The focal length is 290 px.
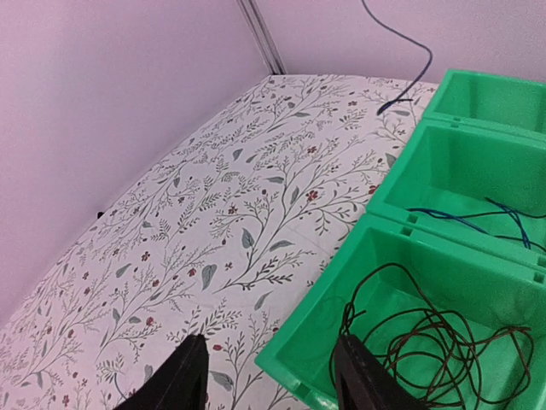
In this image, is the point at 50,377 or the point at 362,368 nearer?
the point at 362,368

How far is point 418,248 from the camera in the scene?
6.30 inches

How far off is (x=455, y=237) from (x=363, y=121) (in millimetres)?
292

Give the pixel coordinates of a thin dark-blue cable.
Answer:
[479,227]

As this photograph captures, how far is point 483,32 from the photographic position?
0.321 m

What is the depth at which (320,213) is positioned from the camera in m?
0.313

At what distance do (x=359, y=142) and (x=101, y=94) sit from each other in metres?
0.488

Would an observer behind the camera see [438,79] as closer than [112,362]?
No

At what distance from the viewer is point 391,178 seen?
0.201 meters

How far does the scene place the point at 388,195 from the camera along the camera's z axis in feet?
0.635

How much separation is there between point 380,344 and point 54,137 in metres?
0.609

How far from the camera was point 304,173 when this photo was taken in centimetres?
37.1

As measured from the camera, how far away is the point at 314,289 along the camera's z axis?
167 mm

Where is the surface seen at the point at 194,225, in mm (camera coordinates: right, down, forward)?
(-104, 33, 387)

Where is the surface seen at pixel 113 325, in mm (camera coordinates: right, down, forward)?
(-200, 157, 311)

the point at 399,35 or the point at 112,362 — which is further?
the point at 399,35

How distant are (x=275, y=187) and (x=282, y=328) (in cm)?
23.8

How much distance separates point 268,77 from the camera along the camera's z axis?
0.694 m
